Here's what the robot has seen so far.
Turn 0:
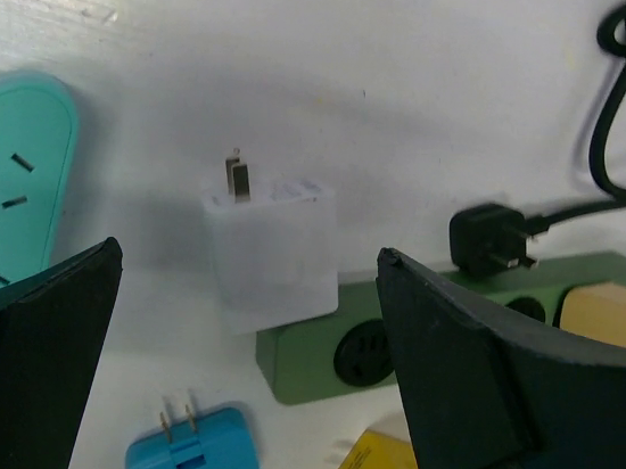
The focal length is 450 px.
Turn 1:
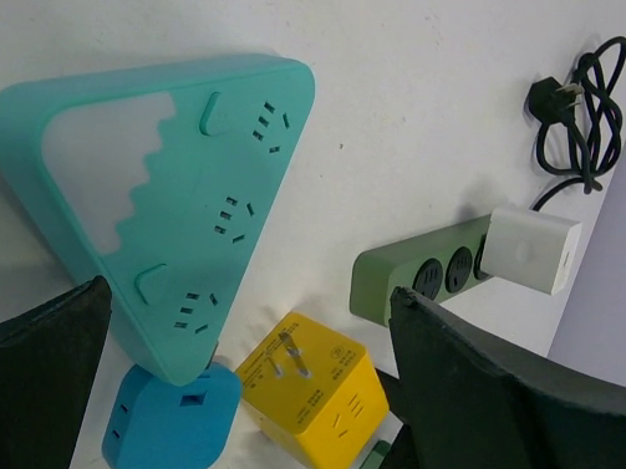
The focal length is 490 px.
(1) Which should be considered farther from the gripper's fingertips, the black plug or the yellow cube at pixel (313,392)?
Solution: The black plug.
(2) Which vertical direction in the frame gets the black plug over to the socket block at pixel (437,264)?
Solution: Down.
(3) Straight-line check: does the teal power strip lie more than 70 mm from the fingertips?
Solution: Nope.
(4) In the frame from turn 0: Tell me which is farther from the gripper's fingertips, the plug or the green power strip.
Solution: The plug.
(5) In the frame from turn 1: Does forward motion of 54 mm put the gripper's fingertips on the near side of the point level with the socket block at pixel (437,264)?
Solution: Yep.
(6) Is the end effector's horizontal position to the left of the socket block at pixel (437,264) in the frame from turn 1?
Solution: Yep.
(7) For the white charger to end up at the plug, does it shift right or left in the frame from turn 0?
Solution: Right.
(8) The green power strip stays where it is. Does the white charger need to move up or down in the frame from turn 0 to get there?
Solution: Down.
